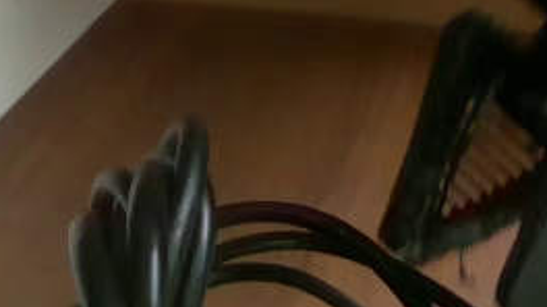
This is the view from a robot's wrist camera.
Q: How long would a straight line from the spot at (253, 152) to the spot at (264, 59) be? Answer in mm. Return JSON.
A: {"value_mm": 181}
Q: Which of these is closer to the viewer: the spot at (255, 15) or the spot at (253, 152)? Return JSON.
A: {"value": "spot at (253, 152)"}
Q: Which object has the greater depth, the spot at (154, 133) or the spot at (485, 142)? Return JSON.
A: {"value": "spot at (154, 133)"}
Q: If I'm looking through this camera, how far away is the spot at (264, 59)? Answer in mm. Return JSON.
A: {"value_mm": 873}
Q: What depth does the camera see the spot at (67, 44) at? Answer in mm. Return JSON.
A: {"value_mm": 913}
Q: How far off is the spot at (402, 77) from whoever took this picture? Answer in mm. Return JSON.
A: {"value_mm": 823}
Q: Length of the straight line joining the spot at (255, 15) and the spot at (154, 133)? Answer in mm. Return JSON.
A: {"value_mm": 279}
